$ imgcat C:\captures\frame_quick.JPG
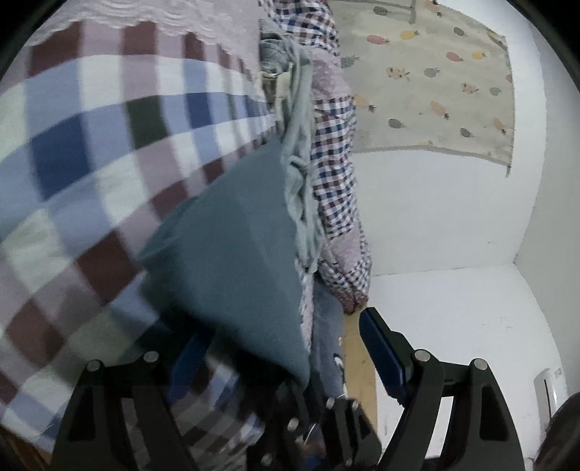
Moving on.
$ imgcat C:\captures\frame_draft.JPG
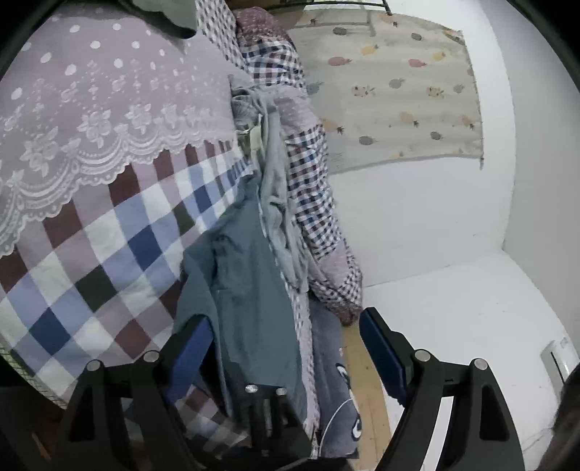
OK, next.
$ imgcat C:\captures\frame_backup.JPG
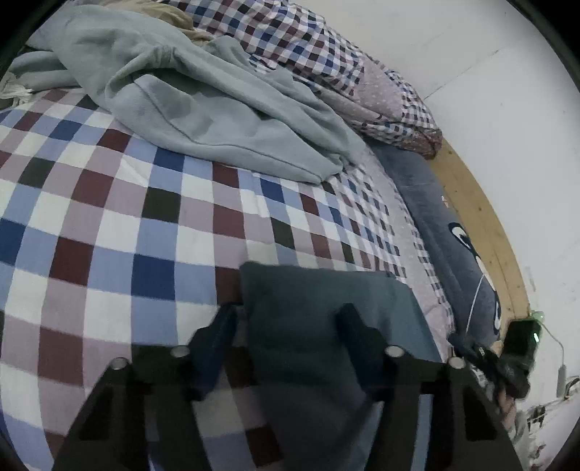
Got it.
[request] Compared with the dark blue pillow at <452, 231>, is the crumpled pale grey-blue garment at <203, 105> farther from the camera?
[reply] no
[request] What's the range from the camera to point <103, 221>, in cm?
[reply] 9.4 cm, roughly.
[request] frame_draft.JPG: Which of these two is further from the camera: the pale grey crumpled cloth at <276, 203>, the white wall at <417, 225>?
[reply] It's the white wall.
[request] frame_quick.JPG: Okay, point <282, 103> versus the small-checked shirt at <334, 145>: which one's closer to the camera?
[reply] I'd say point <282, 103>.
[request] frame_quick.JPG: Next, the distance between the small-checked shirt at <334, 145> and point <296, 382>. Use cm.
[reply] Roughly 85.6 cm in a straight line.
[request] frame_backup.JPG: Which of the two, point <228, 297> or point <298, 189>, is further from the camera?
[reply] Point <298, 189> is more distant.
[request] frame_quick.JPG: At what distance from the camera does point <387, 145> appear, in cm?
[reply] Estimated at 119.0 cm.
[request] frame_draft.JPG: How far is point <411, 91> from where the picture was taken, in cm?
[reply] Maybe 105.2 cm.
